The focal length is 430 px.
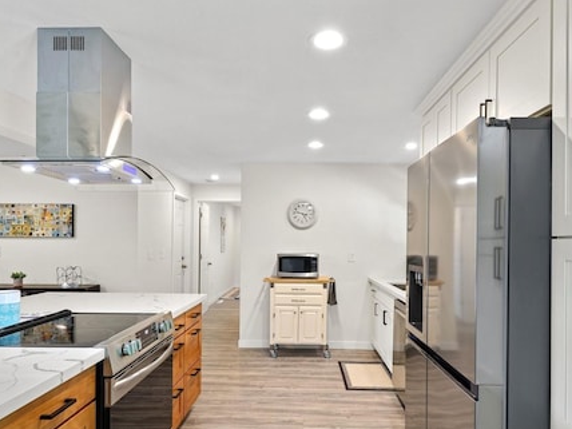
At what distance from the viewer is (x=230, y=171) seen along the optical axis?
6.26 metres

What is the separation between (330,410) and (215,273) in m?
6.55

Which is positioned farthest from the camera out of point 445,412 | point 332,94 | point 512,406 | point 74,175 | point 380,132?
point 380,132

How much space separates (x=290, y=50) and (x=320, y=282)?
3.14 m

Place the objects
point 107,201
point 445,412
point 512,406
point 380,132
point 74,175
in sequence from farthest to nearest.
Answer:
point 107,201 > point 380,132 > point 74,175 > point 445,412 > point 512,406

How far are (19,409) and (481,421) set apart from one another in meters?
1.47

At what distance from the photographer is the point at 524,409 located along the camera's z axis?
4.55 ft

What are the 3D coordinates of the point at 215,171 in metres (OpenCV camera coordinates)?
(-1.01, -0.61, 6.26)

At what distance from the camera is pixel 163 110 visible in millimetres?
3347

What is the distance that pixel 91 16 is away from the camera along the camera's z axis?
1.97 m

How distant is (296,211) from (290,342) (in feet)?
5.29

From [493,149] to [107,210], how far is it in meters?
4.74

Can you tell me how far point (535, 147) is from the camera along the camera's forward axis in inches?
56.6

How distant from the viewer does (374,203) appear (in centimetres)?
544

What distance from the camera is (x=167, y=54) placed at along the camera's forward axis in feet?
7.70

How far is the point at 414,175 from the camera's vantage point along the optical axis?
222 centimetres

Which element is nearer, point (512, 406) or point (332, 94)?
point (512, 406)

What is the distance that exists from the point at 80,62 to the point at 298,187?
3.53m

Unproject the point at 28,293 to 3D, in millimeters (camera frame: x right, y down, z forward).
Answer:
(-2939, 908, 4888)

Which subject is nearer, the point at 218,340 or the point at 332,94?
the point at 332,94

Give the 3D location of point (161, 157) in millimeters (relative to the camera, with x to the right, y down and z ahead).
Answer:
(-1500, -682, 5216)

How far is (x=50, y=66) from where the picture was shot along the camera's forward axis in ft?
7.08
